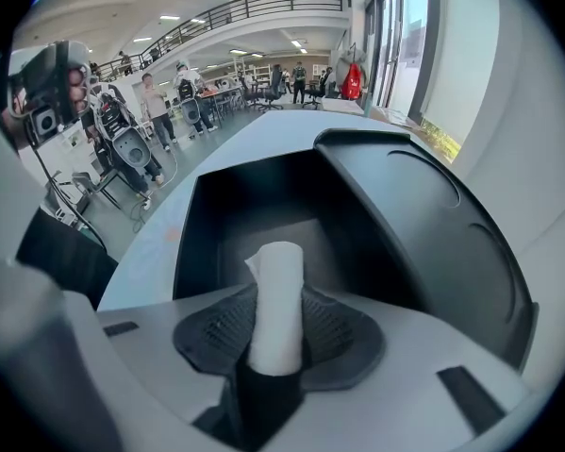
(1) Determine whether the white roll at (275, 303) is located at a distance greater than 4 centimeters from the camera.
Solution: yes
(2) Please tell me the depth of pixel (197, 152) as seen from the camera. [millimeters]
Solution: ~2077 millimeters
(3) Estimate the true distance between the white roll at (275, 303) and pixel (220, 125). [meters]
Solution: ~3.983 meters
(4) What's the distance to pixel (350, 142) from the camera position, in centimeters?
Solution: ~12.9 centimeters
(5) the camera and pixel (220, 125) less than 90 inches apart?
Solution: no
